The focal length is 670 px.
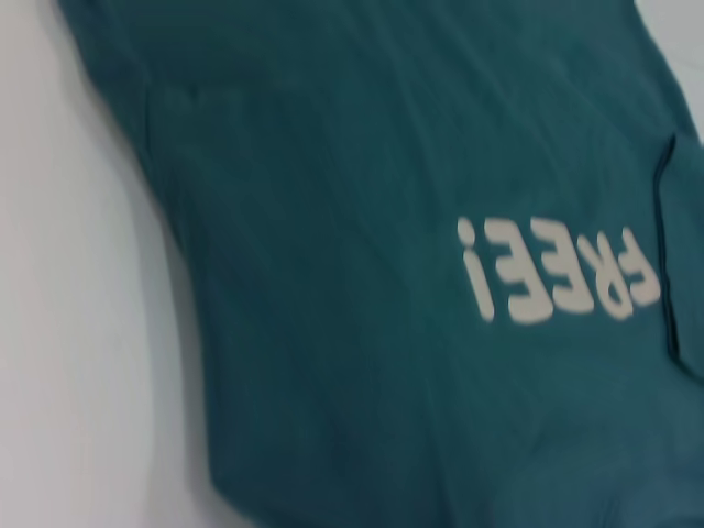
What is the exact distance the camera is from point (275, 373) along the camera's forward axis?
23.9 cm

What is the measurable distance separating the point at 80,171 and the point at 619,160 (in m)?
0.370

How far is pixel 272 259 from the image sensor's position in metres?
0.256

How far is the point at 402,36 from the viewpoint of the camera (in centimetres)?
37.4

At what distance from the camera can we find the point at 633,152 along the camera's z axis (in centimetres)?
48.8

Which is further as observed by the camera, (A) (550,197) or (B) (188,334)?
(A) (550,197)

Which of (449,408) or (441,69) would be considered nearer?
(449,408)

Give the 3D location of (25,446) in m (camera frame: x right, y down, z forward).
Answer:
(-0.089, 0.049, 0.188)

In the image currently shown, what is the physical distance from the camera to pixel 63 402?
19.8cm

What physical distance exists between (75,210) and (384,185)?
0.459 ft

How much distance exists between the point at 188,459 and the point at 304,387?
0.048m

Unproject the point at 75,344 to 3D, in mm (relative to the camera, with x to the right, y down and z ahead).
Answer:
(-83, 23, 207)

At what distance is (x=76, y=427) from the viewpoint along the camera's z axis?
19.8cm

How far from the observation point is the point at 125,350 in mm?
215

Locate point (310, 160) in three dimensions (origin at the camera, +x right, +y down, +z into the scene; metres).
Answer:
(-0.015, -0.047, 0.291)

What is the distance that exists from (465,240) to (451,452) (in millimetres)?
112

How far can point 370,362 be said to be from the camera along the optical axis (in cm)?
26.2

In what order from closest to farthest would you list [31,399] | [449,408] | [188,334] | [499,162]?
[31,399], [188,334], [449,408], [499,162]

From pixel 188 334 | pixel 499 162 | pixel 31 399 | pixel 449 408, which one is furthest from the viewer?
pixel 499 162

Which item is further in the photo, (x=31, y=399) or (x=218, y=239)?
(x=218, y=239)

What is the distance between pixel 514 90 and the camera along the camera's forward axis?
423mm

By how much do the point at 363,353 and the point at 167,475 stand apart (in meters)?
0.088
